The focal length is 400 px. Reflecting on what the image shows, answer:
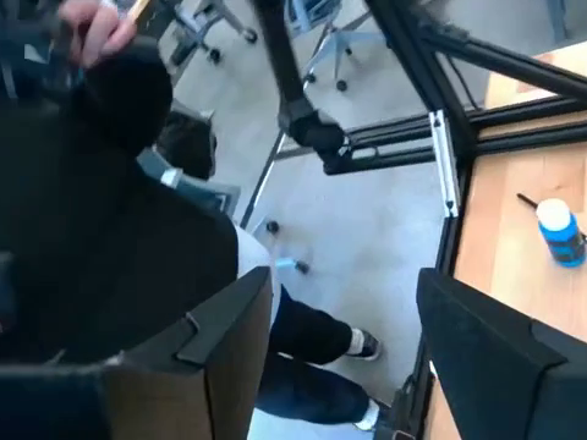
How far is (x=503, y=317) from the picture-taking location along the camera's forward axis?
0.073 m

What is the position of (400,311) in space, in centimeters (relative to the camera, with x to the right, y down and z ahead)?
(40.3, 34.1, 147.3)

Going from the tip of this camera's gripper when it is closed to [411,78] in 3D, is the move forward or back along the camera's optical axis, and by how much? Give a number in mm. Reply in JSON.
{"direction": "forward", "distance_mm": 399}

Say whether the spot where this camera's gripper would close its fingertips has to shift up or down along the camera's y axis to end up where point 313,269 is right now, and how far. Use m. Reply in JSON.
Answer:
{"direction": "down", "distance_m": 0.215}

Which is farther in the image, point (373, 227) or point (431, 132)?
point (373, 227)

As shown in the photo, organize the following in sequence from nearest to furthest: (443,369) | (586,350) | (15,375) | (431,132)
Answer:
(15,375) < (586,350) < (443,369) < (431,132)

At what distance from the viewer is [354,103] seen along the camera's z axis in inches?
94.53

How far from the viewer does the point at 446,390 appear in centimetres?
8.8

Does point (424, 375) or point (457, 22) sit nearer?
point (424, 375)

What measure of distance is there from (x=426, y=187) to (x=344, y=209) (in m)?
0.424

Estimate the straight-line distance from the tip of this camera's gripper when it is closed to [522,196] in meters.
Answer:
0.501

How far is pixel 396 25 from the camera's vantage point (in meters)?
0.451

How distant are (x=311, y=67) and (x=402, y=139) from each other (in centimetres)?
240.9

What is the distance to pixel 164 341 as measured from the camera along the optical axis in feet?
0.219

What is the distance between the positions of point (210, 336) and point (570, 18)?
214.7cm

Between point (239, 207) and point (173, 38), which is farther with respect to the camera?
point (173, 38)

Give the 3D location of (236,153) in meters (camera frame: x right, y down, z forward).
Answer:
(-0.424, -0.504, 3.021)

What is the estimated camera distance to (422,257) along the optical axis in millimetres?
1531

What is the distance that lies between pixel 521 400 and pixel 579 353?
0.45 inches

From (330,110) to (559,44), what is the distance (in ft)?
4.202

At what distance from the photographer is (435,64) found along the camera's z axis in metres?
0.486

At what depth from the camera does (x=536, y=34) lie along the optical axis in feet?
5.586

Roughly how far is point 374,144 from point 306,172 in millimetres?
1591

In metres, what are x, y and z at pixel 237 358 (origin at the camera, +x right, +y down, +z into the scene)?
(-0.010, 0.026, 0.075)

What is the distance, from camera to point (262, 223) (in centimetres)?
224.4

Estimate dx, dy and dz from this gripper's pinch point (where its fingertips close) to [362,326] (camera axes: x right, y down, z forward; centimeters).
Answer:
(25.6, 40.0, 143.3)

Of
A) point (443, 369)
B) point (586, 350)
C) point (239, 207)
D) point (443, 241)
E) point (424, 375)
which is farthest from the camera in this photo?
point (239, 207)
